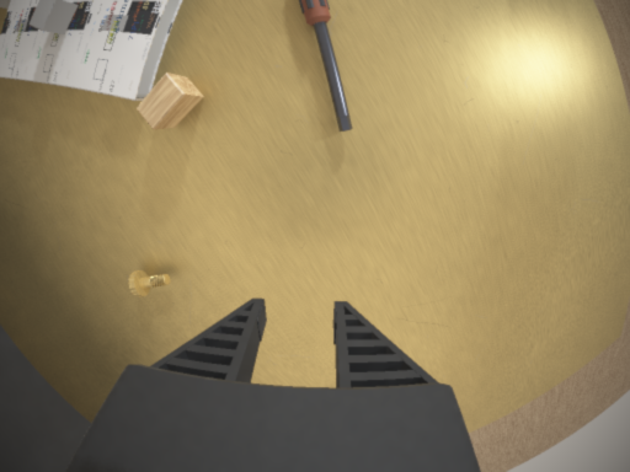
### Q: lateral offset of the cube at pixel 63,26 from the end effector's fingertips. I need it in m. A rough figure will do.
Roughly 0.20 metres left for the cube at pixel 63,26.

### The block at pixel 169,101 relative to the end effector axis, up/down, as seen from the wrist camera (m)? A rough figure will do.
A correction of 0.10 metres up.

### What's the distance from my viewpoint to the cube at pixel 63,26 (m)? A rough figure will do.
Depth: 0.13 metres.

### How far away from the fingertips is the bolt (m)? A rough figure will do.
I estimate 0.17 metres.

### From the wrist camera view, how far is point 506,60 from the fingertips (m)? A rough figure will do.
About 0.23 metres.

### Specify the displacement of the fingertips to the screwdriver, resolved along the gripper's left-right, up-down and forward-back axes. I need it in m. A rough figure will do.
It needs 0.01 metres right, 0.15 metres up and 0.08 metres forward.

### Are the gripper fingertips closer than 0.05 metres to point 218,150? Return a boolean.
false

